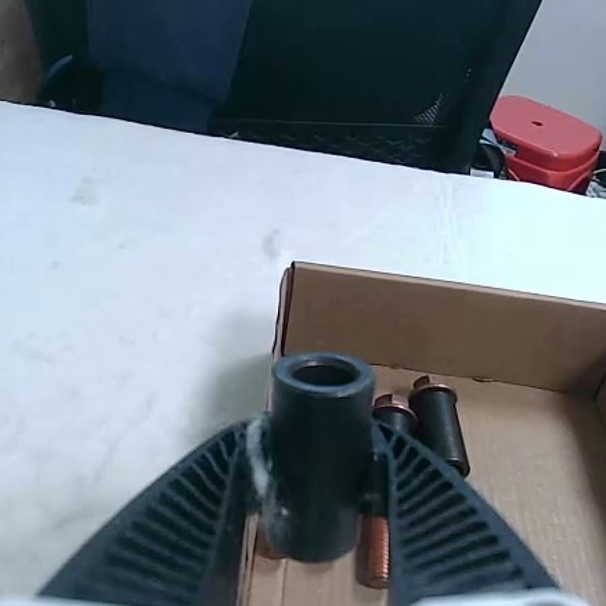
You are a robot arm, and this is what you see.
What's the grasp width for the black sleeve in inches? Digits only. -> 1.0
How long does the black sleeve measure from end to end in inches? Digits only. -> 1.6
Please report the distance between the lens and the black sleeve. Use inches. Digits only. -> 4.4
